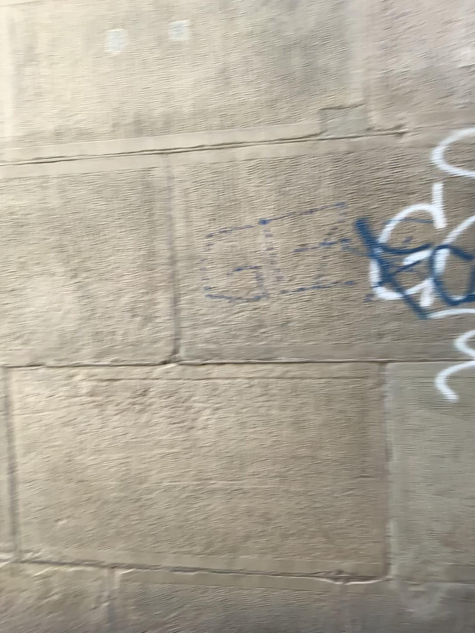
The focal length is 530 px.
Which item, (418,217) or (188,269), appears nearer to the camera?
(418,217)

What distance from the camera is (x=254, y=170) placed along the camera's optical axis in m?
2.16

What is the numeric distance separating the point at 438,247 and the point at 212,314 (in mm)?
938

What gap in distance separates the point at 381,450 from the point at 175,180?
1.40 metres

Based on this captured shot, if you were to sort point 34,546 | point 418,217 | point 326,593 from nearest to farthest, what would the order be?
point 418,217, point 326,593, point 34,546

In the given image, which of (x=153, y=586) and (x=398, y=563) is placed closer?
(x=398, y=563)

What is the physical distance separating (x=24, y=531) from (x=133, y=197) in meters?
1.60

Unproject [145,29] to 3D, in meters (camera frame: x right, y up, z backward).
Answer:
(-0.39, 1.19, -2.20)

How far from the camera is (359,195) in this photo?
210cm

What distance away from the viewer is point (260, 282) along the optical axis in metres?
2.19

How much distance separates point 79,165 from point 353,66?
1.21 meters

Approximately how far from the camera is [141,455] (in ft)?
7.60

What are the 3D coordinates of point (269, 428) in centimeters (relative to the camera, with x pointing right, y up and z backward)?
(13, -47, -221)

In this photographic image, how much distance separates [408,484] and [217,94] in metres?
1.77

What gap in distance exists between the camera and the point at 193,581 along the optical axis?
7.56 ft

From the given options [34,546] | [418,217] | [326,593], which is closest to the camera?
[418,217]

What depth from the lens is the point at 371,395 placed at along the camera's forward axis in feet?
7.00

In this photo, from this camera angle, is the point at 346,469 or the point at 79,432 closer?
the point at 346,469

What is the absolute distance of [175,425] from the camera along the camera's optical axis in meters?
2.29

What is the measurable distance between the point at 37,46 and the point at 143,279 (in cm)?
111

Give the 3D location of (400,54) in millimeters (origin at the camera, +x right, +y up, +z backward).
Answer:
(627, 1007, -2043)

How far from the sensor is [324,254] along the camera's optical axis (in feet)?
7.02

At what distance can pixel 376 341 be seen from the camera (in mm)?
2121
